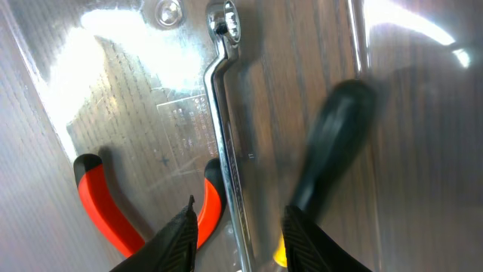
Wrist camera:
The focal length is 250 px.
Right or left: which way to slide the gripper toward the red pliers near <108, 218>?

The answer is left.

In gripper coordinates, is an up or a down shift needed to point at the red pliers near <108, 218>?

The gripper should go down.

